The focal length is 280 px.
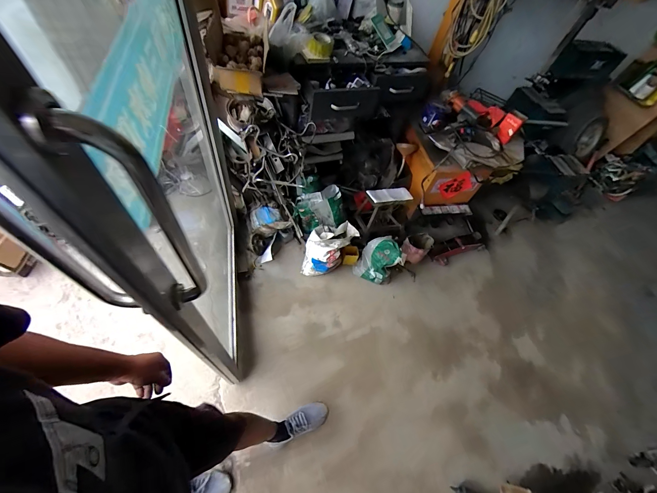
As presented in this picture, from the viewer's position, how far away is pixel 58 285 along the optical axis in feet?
4.219

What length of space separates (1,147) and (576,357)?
6.571 feet

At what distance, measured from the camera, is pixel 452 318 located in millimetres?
1460

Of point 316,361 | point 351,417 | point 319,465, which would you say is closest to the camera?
point 319,465

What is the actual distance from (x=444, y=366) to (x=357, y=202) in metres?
0.957

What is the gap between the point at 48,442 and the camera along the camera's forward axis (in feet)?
0.745

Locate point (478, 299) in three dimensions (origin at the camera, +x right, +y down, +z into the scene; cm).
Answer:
(81.4, 28.9, 154.4)

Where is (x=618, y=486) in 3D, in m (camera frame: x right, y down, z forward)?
(1.127, 0.934, 1.106)

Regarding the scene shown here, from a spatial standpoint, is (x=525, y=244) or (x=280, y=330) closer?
(x=280, y=330)

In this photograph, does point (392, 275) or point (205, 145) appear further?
point (392, 275)

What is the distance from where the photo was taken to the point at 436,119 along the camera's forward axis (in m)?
1.317

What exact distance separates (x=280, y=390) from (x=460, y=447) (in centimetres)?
79.2

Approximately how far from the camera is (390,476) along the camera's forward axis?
1100mm

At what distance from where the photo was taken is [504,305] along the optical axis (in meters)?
1.539

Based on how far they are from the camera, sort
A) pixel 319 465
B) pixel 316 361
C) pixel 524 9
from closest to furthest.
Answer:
1. pixel 319 465
2. pixel 316 361
3. pixel 524 9

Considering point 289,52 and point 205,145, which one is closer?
point 289,52

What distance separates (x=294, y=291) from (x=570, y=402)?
1399 millimetres

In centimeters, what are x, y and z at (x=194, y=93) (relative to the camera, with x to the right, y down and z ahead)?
(-57.1, -65.1, 121.1)

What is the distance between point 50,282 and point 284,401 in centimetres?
117.8

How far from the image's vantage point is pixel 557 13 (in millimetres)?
1526

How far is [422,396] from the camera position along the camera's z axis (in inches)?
50.84

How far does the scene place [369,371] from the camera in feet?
4.386

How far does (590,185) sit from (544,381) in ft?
4.607
